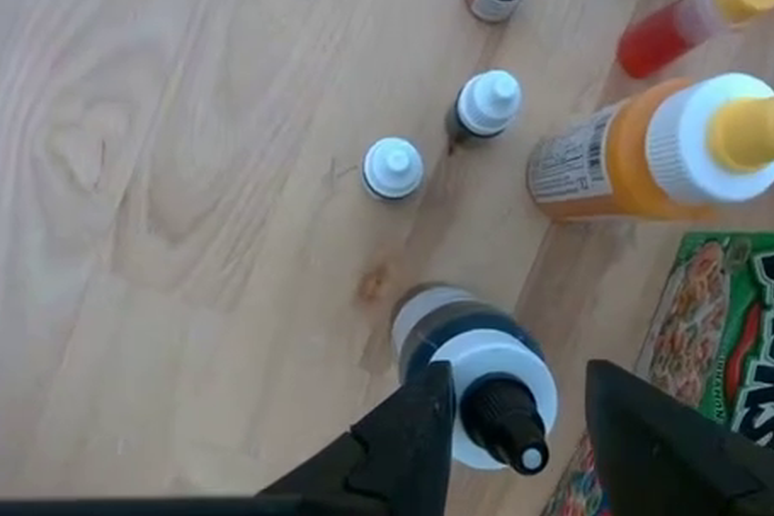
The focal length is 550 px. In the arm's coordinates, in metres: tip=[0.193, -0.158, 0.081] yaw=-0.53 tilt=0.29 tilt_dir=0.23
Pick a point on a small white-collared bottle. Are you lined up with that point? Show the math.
Small white-collared bottle: pixel (483, 389)
Spot straight below the gripper: (512, 379)
Gap right in the picture ≈ -0.005 m
Gap up in the picture ≈ -0.003 m
Picture right, in the arm's axes = (cos(yaw), sin(yaw)) = (cos(-0.53), sin(-0.53)) = (0.863, -0.506)
Picture up, in the arm's axes = (-sin(yaw), cos(yaw)) = (0.506, 0.863)
Move = gap right × picture right + gap up × picture up = -0.005 × (0.863, -0.506) + (-0.003) × (0.506, 0.863) = (-0.006, 0.000) m
Goal = tip + move = (0.193, -0.158) + (-0.006, 0.000) = (0.187, -0.158) m
Length of the move = √((-0.006)² + 0.000²) = 0.006 m
Lined up (within 0.02 m)? 0.006 < 0.02, so yes
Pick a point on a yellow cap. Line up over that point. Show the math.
Yellow cap: pixel (751, 133)
Spot straight below the gripper: (512, 379)
Gap right in the picture ≈ 0.044 m
Gap up in the picture ≈ 0.046 m
Picture right, in the arm's axes = (cos(yaw), sin(yaw)) = (cos(-0.53), sin(-0.53)) = (0.863, -0.506)
Picture up, in the arm's axes = (-sin(yaw), cos(yaw)) = (0.506, 0.863)
Move = gap right × picture right + gap up × picture up = 0.044 × (0.863, -0.506) + 0.046 × (0.506, 0.863) = (0.061, 0.017) m
Goal = tip + move = (0.193, -0.158) + (0.061, 0.017) = (0.254, -0.141) m
Length of the move = √(0.061² + 0.017²) = 0.063 m
Lined up already (within 0.02 m)? 0.063 ≥ 0.02, so no
